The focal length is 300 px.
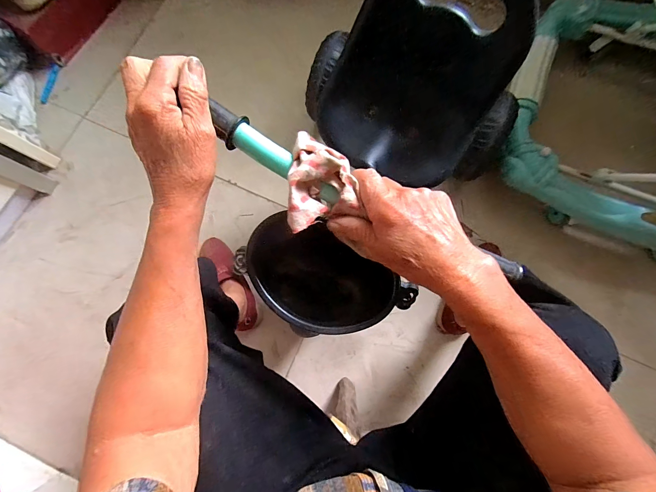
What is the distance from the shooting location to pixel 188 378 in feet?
0.839

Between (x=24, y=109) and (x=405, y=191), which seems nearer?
(x=405, y=191)

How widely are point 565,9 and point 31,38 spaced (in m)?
1.392

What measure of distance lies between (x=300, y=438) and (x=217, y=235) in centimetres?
54.3

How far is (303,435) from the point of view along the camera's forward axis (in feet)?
1.296

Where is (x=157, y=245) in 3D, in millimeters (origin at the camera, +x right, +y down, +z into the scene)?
(-139, 0, 244)

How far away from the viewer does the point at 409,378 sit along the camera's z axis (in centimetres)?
69.3

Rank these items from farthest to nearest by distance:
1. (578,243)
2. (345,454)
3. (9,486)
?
(578,243), (9,486), (345,454)

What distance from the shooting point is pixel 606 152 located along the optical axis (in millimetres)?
961

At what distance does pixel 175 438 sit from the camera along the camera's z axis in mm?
239

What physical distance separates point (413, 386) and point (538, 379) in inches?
19.80

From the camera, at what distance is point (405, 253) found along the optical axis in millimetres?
248

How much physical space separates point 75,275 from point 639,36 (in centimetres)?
151.8

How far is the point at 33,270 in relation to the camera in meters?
0.738

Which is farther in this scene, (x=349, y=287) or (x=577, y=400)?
(x=349, y=287)

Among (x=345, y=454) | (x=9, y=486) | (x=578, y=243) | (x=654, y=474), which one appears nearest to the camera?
(x=654, y=474)

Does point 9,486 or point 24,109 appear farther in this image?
point 24,109

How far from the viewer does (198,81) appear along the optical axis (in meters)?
0.241

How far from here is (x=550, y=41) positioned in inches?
26.38

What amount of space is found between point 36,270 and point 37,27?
645 millimetres

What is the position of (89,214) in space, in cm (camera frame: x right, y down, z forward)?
(-65.9, -8.6, 82.7)

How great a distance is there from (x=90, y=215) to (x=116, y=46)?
0.506 m

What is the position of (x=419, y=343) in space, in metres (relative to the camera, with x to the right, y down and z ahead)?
(0.217, 0.232, 0.710)
